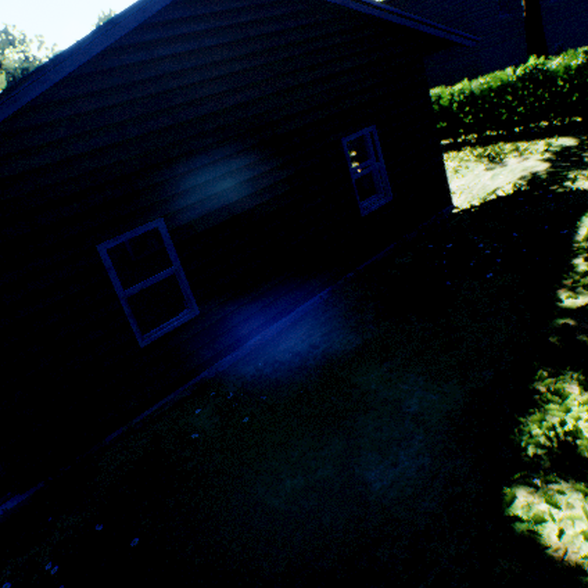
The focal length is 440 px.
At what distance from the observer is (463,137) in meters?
15.1

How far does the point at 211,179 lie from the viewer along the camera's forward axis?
6615 millimetres

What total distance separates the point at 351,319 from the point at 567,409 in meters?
2.99

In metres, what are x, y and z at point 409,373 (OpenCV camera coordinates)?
(1.19, 0.82, 5.03)

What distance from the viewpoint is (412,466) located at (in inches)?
158

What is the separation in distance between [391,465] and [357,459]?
1.00 feet

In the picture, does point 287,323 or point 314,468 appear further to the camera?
point 287,323

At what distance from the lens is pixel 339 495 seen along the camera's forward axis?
3.94 m

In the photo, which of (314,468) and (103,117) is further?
(103,117)

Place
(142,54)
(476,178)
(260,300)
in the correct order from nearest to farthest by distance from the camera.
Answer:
(142,54) → (260,300) → (476,178)

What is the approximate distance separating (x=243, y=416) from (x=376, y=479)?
5.53 feet

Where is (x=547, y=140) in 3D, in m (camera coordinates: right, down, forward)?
(6.47, -4.03, 12.04)

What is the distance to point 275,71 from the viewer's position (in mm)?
7148

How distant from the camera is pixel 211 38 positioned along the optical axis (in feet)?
20.7

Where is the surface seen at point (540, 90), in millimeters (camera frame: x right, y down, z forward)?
(7316, -6177, 13805)

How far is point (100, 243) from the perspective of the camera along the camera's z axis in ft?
18.5

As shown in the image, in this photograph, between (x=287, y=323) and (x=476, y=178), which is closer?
(x=287, y=323)

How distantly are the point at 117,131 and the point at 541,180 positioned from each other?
27.7 ft

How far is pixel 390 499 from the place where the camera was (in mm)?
3793

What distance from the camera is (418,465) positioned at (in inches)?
158

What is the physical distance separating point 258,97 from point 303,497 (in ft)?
19.1

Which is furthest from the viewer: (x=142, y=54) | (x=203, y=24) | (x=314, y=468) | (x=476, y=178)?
(x=476, y=178)

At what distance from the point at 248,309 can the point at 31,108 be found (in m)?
4.30
